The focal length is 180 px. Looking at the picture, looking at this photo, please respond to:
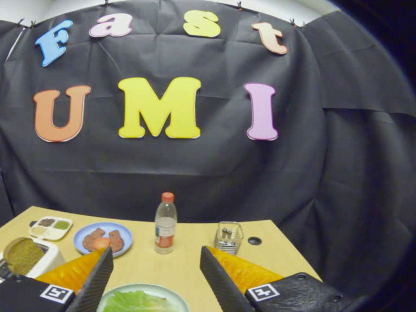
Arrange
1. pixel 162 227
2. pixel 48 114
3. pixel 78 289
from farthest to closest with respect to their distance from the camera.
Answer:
pixel 48 114
pixel 162 227
pixel 78 289

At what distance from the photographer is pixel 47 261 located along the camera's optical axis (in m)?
0.172

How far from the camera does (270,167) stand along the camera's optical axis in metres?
0.897

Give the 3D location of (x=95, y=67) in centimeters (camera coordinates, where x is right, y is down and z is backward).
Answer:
(-48.2, -50.3, -64.2)

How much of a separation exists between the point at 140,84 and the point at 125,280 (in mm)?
840

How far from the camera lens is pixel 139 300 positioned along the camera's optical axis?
0.248 metres

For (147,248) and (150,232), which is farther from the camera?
(150,232)

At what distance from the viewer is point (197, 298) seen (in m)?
0.308

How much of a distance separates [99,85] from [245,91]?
67.8 cm

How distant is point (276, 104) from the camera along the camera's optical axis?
838 millimetres

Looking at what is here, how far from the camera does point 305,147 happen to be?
89.6 cm

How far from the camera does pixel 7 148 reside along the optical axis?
0.495m

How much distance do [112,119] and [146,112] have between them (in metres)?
0.160

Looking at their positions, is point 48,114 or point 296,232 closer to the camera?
point 48,114

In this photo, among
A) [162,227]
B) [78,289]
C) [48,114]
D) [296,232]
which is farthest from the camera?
[296,232]

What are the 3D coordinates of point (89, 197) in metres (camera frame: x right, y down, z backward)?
(-0.550, 0.223, -0.708)

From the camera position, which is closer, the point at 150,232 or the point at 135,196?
the point at 150,232

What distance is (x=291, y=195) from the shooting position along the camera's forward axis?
0.937 meters

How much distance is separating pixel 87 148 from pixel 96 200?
0.288 meters

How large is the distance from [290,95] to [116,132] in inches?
35.41

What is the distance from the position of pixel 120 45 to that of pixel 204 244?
105.3 centimetres

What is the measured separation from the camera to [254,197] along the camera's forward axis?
908mm

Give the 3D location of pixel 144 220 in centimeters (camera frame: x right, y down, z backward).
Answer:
(-29.4, 35.6, -79.1)
